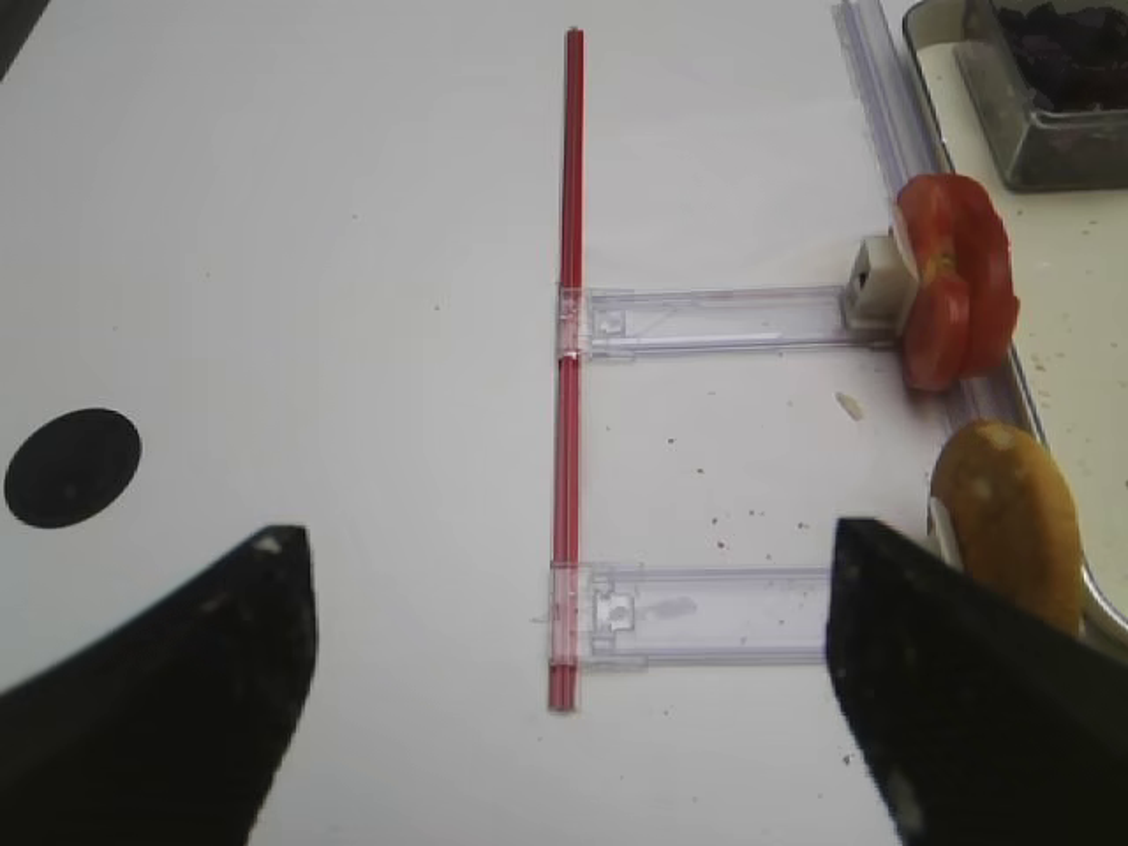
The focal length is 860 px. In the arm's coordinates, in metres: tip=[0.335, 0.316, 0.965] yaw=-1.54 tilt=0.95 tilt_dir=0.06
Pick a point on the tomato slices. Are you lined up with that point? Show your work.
Tomato slices: pixel (952, 279)
Where the gripper would land if it went straight down: (593, 802)
Error right in the picture ≈ 0.145 m
Error up in the picture ≈ 0.175 m
Picture right, in the arm's axes = (cos(yaw), sin(yaw)) = (cos(-1.54), sin(-1.54)) = (0.031, -1.000)
Picture up, in the arm's axes = (-sin(yaw), cos(yaw)) = (1.000, 0.031)
Move = error right * picture right + error up * picture up = 0.145 * (0.031, -1.000) + 0.175 * (1.000, 0.031) = (0.179, -0.140) m
Goal = tip + move = (0.335, 0.316) + (0.179, -0.140) = (0.514, 0.176) m
Distance to move = sqrt(0.179^2 + (-0.140)^2) = 0.227 m
Lined up (within 0.02 m)? 0.227 >= 0.02, so no
